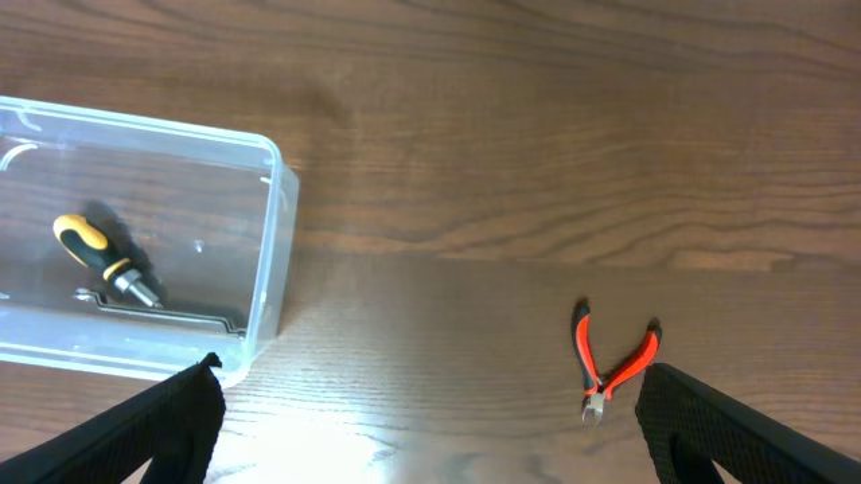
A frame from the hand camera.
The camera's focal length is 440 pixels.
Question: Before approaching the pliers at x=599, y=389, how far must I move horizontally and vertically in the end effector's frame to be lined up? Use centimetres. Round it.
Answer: Right: 16 centimetres, down: 22 centimetres.

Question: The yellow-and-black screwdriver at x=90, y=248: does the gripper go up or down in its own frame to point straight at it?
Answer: Down.

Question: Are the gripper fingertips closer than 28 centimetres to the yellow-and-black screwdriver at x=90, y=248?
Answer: No.

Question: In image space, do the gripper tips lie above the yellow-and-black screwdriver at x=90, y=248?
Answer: No.

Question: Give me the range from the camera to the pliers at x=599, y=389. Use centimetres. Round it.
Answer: 41 centimetres.

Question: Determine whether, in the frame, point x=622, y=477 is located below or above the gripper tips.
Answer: Below.

